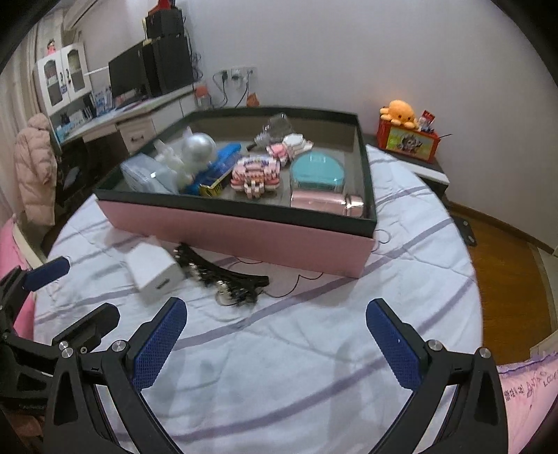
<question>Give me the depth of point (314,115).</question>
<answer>Approx. 11 inches</answer>
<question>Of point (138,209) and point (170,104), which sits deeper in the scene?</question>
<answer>Point (170,104)</answer>
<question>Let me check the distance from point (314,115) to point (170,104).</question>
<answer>Approx. 41 inches</answer>
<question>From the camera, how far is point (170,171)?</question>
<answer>Approx. 7 inches</answer>
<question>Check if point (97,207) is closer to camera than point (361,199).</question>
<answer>No</answer>
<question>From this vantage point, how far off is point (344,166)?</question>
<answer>Approx. 10 inches</answer>
